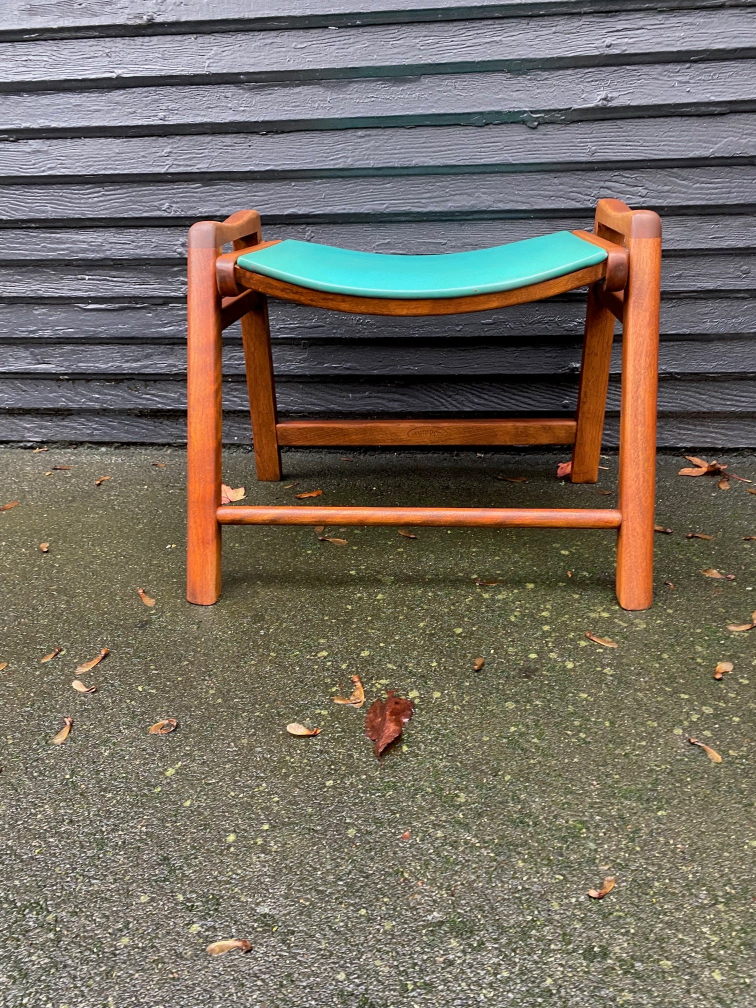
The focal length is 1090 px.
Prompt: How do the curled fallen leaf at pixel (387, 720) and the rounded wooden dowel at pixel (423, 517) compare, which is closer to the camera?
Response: Pretty sure it's the curled fallen leaf.

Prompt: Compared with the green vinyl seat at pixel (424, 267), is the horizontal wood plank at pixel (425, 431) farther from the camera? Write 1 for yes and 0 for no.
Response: 1

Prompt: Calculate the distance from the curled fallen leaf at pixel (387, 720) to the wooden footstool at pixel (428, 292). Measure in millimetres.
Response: They're about 446 millimetres apart.

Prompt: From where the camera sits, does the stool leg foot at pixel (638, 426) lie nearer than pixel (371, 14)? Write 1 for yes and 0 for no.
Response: 1

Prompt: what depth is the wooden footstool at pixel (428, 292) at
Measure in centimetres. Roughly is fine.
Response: Estimated at 115 centimetres.

